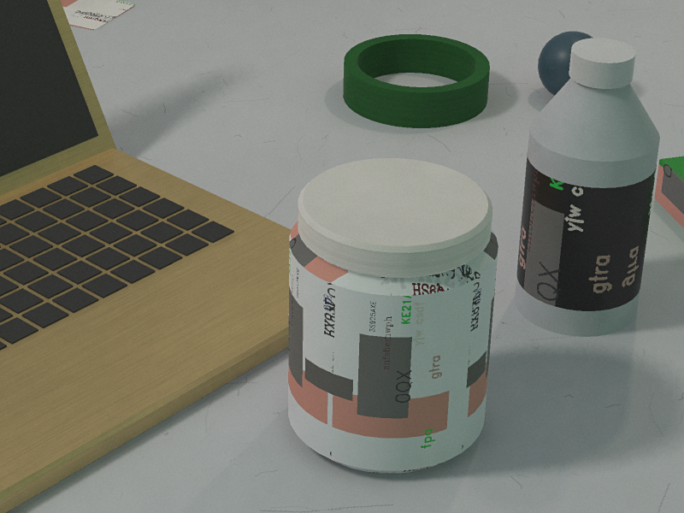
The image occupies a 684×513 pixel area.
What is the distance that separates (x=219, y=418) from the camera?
75.4 centimetres

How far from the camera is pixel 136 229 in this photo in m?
0.877

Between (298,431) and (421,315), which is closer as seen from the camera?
(421,315)

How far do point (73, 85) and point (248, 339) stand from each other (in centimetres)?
23.6

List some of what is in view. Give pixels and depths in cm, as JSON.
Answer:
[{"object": "bottle", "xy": [587, 197], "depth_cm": 78.2}]

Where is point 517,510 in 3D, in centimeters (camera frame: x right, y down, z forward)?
(7.5, 10.8, 70.2)

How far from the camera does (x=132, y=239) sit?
0.868 metres

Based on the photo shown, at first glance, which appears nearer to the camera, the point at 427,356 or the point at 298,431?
the point at 427,356

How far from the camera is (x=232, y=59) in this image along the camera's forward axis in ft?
3.631

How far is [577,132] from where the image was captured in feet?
2.541

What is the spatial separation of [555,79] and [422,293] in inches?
15.91

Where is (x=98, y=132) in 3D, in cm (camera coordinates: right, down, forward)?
(-14.1, -7.1, 95.7)

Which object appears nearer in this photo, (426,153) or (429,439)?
(429,439)

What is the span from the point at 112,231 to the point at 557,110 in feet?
0.812

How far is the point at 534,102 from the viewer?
105.9 centimetres

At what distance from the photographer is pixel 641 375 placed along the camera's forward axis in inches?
31.17

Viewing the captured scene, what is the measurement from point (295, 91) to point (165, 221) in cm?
20.7

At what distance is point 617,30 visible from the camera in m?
1.166
